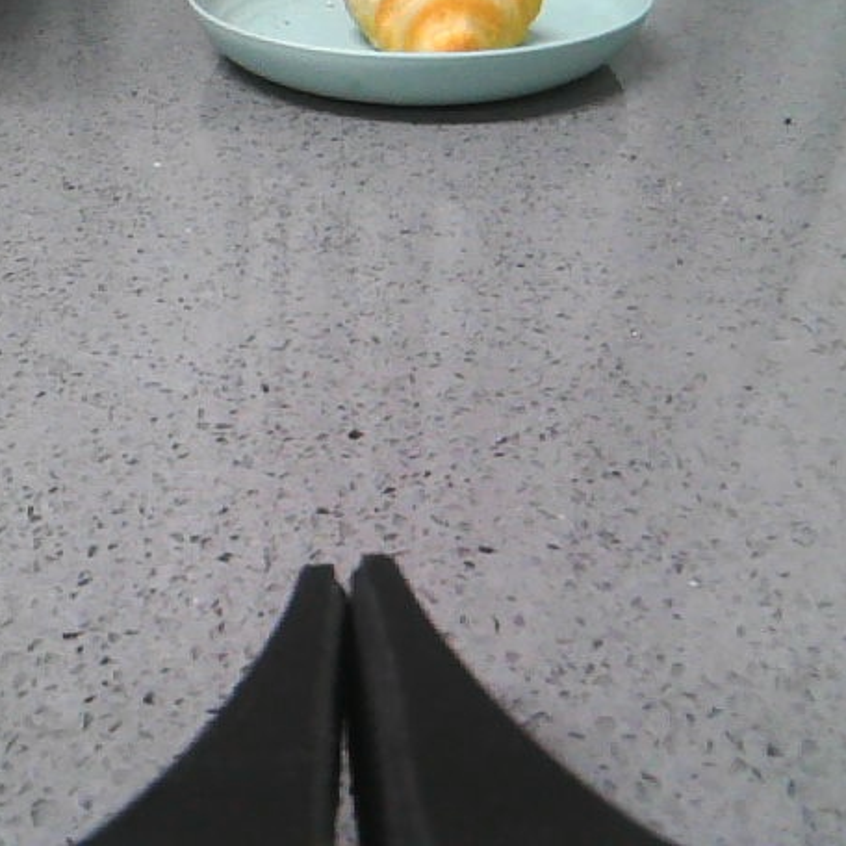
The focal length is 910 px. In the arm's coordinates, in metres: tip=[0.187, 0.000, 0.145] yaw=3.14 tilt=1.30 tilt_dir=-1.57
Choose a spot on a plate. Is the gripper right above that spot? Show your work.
Plate: at (290, 21)
Going straight down, the gripper lands at: (364, 791)
Gap right in the picture ≈ -0.021 m
Gap up in the picture ≈ 0.376 m
Picture right, in the arm's axes = (cos(yaw), sin(yaw)) = (cos(3.14), sin(3.14)) = (-1.000, 0.002)
Picture up, in the arm's axes = (-sin(yaw), cos(yaw)) = (-0.002, -1.000)
Move = gap right * picture right + gap up * picture up = -0.021 * (-1.000, 0.002) + 0.376 * (-0.002, -1.000) = (0.020, -0.376) m
Target = tip + move = (0.187, 0.000) + (0.020, -0.376) = (0.207, -0.376) m
Length of the move = sqrt(0.020^2 + (-0.376)^2) = 0.377 m
Lined up (within 0.02 m)? 0.377 >= 0.02, so no
